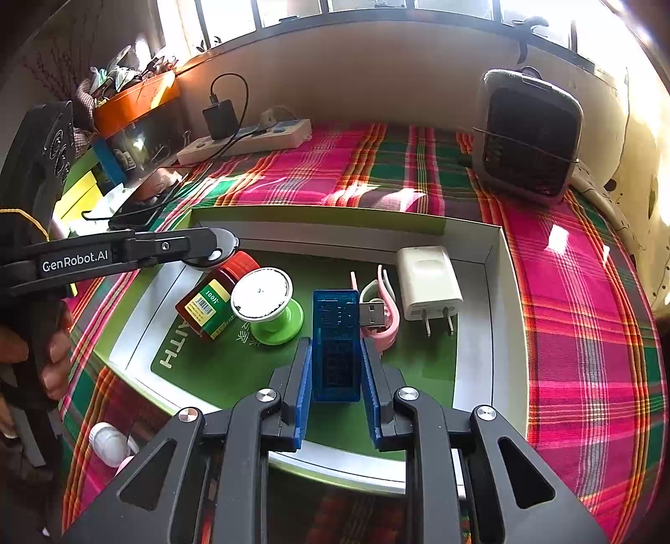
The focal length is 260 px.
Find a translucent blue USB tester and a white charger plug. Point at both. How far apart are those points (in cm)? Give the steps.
Translucent blue USB tester: pixel (337, 335), depth ≈ 12.0 cm
White charger plug: pixel (427, 280), depth ≈ 13.4 cm
Difference across the image ≈ 5.6 cm
Depth difference = 13.4 - 12.0 = 1.4 cm
Total distance = √(difference across the image² + depth difference²) = √(5.6² + 1.4²) = 5.8 cm
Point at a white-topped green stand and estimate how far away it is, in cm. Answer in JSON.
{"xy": [268, 306], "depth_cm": 12.3}
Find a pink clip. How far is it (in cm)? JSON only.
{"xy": [387, 322], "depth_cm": 12.8}
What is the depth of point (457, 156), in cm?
28.1
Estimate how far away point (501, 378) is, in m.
0.10
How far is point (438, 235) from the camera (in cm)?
15.4
